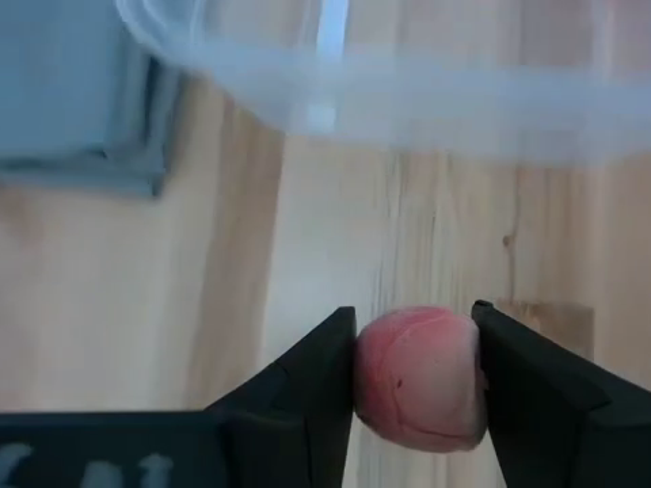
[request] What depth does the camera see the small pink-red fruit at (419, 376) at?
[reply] It's about 83 mm away.
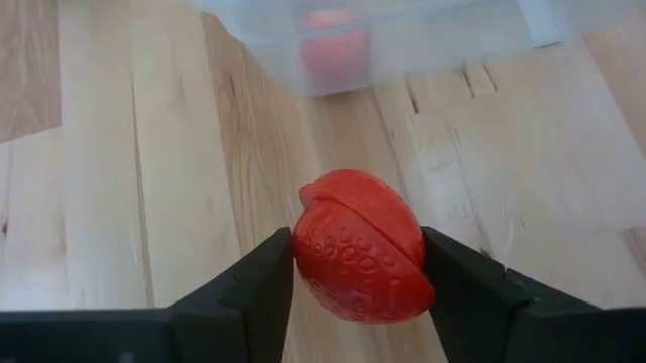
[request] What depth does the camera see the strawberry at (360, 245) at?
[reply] It's about 85 mm away.
